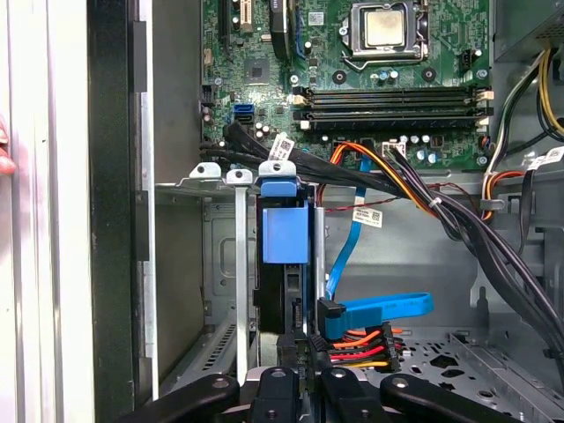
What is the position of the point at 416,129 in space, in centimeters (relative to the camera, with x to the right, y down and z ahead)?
(11.4, -7.3, 29.3)

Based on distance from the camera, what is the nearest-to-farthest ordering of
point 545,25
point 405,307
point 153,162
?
point 153,162 → point 405,307 → point 545,25

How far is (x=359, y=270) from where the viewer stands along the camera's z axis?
321 mm

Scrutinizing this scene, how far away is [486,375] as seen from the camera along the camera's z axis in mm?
238

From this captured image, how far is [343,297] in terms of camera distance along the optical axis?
1.059 ft

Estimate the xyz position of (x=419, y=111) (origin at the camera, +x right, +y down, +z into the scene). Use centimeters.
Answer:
(11.5, -8.7, 28.8)

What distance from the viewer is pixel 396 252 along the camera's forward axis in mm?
318

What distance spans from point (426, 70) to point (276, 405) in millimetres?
297

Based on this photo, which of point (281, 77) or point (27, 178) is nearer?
point (281, 77)

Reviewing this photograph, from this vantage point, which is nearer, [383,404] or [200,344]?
[383,404]

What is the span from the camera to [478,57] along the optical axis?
289 mm

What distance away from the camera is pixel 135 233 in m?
0.156

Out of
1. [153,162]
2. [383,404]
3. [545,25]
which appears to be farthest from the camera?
[545,25]

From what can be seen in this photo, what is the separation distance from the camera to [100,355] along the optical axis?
0.509 ft

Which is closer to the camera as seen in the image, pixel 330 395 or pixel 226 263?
pixel 330 395

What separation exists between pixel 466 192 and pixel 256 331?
229 mm

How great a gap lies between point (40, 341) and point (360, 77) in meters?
0.397

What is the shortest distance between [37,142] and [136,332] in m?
0.283

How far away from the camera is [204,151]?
29.7 cm

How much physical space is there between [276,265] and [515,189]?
0.196 metres

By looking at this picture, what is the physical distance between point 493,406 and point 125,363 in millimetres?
208

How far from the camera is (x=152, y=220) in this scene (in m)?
0.159

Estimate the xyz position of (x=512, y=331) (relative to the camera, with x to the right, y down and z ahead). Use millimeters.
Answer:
(181, 90, 269)
